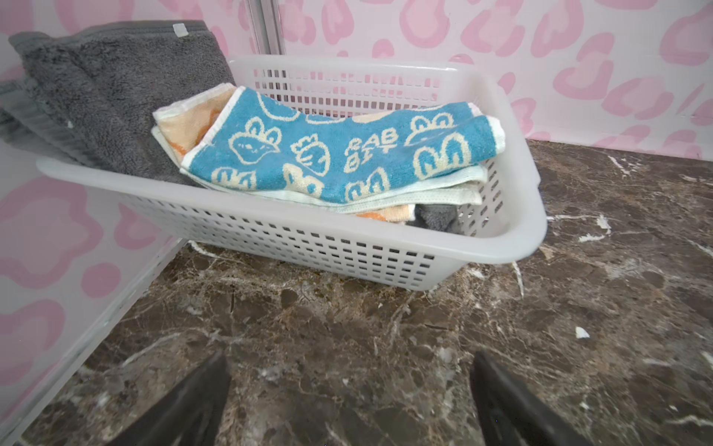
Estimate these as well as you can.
How far is the blue rabbit-print towel seen at (339, 154) beyond where the jaws currently end, along the gripper axis? Reply in plain English.
193 millimetres ahead.
If the gripper moves 80 millimetres in the direction it points, is it still short of the dark grey towel seen at (108, 97), or not?
Yes.
What about the orange towel seen at (185, 127), within 110 millimetres of the jaw tips?
No.
Looking through the wrist camera, do I go up or down to face the blue rabbit-print towel seen at (339, 154) head-on? Reply in plain English.
Shift up, then it points at the blue rabbit-print towel seen at (339, 154).
